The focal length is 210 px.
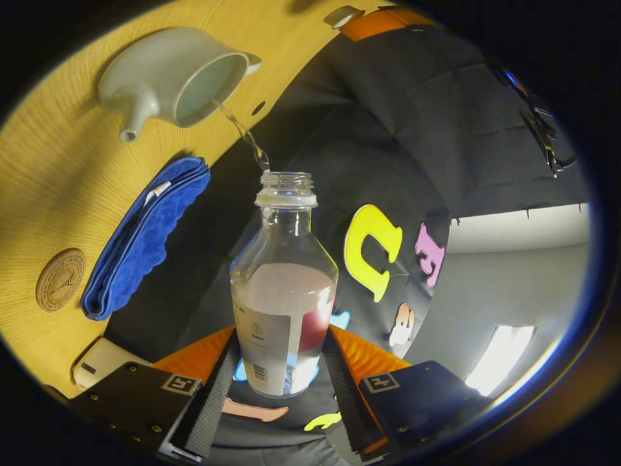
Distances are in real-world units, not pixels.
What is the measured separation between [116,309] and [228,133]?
0.47 meters

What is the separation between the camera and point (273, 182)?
0.302ft

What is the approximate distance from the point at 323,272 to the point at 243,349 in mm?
73

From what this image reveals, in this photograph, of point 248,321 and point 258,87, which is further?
point 258,87

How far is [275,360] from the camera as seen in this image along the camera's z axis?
9.4cm

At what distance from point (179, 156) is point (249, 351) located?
31.7 centimetres

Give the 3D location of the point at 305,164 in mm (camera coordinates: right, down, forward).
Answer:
(-9, -239, 606)

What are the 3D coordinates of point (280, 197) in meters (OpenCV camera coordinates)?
(-0.013, -0.018, 0.090)

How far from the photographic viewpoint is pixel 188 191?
12.38 inches

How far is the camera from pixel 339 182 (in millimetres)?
659

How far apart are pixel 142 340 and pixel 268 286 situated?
0.53 meters

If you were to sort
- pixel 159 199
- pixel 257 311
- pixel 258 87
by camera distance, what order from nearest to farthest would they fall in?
pixel 257 311, pixel 159 199, pixel 258 87

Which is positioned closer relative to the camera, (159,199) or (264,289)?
(264,289)

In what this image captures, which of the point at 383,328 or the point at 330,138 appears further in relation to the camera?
the point at 383,328

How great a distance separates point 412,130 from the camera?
0.64 metres

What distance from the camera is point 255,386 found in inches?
4.39

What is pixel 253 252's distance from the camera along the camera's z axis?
3.78 inches

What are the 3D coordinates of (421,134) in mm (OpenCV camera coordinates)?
(459, -436, 654)

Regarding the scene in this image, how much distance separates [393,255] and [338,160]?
1.607 feet

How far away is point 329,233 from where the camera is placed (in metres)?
0.72

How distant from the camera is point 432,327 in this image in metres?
1.59

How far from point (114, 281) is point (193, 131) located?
274 millimetres

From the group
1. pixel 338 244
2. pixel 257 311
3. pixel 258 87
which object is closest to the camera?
pixel 257 311
